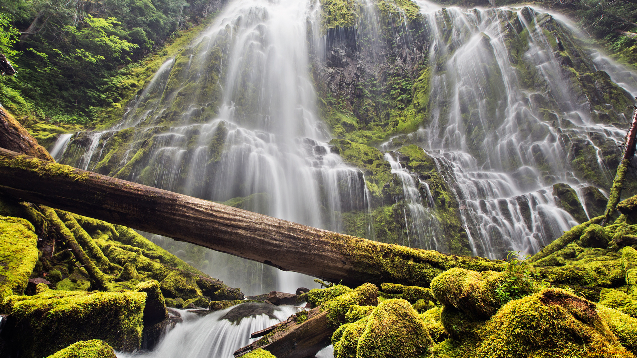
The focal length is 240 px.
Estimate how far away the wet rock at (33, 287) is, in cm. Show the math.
Edge pixels: (26, 288), (52, 285)
Actual span ≈ 34.7 cm
Apparent span = sqrt((52 - 26)^2 + (288 - 285)^2) = 26 px
Distance from the camera = focal length * actual span / apparent span = 240 * 34.7 / 26 = 320.3 cm
